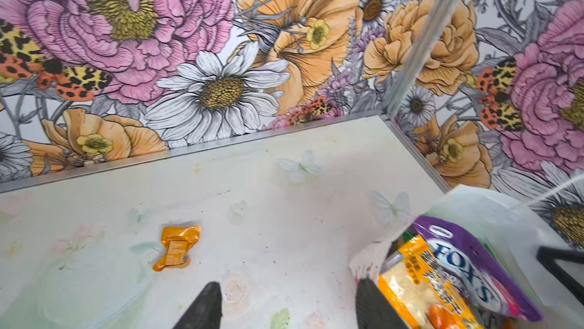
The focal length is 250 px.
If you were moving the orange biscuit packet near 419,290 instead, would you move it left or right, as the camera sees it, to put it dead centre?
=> left
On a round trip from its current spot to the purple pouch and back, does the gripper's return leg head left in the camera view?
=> yes
